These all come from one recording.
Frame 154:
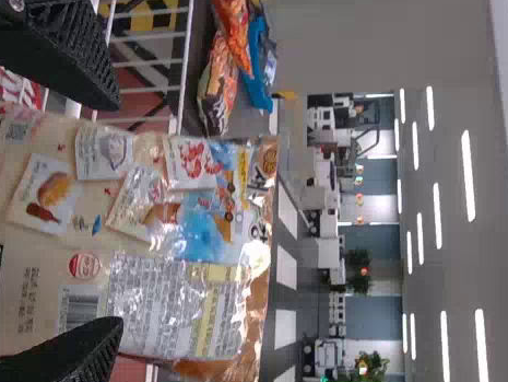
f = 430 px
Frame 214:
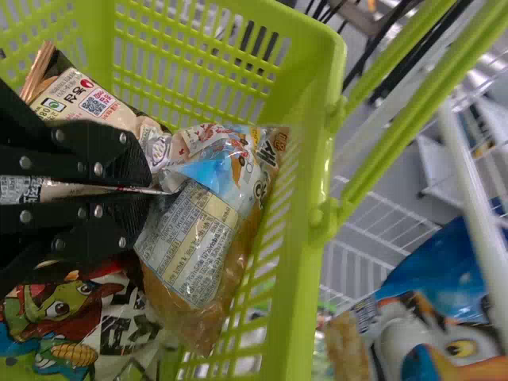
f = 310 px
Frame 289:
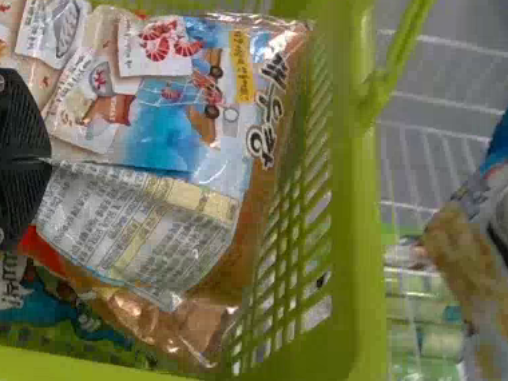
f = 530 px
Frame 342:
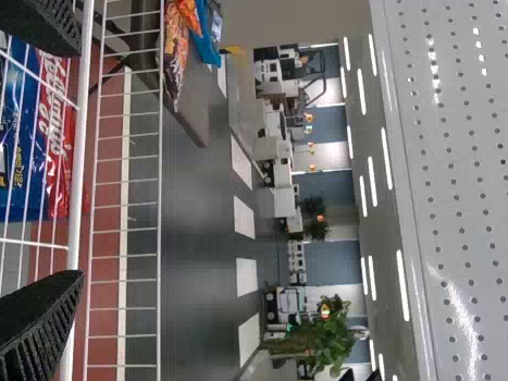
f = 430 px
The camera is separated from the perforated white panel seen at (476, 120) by 42.8 cm.
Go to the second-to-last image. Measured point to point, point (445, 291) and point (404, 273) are 5.3 cm apart.
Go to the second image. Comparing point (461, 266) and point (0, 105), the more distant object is point (461, 266).
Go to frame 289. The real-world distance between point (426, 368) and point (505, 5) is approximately 186.2 cm.
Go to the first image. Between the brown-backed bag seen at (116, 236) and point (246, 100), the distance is 143.2 cm.
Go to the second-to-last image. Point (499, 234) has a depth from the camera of 41.5 cm.
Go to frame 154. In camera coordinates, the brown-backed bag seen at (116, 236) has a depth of 24.3 cm.
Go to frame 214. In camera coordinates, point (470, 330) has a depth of 27.0 cm.
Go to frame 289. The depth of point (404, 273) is 69.8 cm.
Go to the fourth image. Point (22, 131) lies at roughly 43.0 cm from the camera.
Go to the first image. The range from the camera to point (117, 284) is 24.0 cm.
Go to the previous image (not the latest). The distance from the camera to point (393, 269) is 70.6 cm.
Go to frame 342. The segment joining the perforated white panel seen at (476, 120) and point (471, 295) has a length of 17.2 cm.
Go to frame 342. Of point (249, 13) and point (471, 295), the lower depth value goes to point (471, 295).
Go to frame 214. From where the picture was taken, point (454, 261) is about 29.8 cm away.
